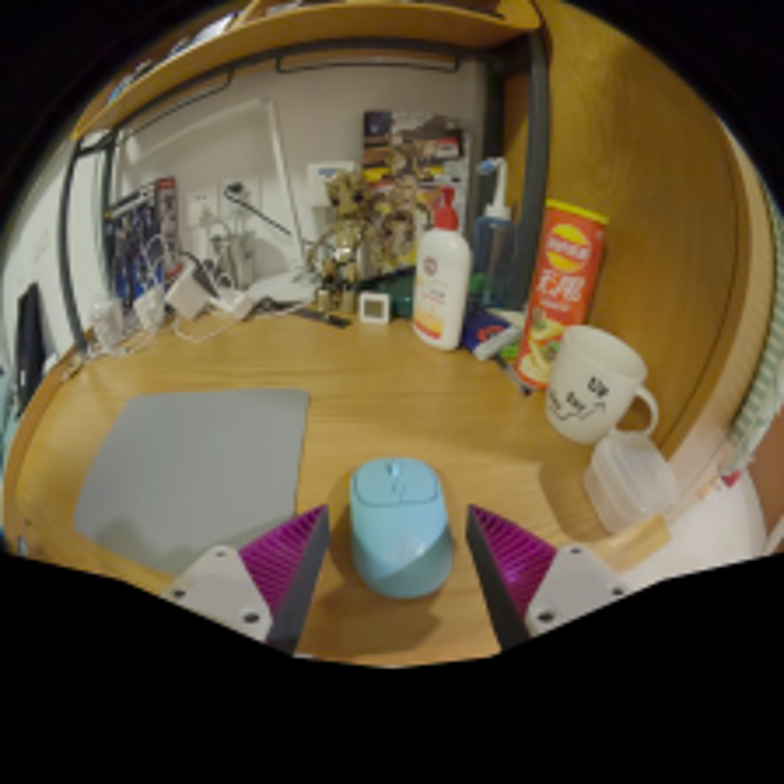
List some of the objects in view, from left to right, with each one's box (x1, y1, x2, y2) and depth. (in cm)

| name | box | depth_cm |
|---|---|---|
| gray mouse pad | [74, 388, 308, 574] | 21.4 |
| white power adapter | [133, 287, 164, 332] | 43.9 |
| white power adapter | [164, 262, 210, 318] | 43.8 |
| white power adapter | [210, 290, 256, 322] | 43.4 |
| gold robot figurine | [308, 172, 374, 312] | 50.8 |
| blue computer mouse | [350, 458, 452, 598] | 18.0 |
| small white square device | [357, 290, 392, 322] | 43.1 |
| white pump bottle | [413, 186, 472, 350] | 31.6 |
| blue pump bottle | [469, 158, 514, 312] | 39.2 |
| red chip can | [514, 200, 609, 388] | 24.7 |
| white mug | [546, 326, 658, 444] | 21.7 |
| clear plastic container | [584, 430, 679, 532] | 17.4 |

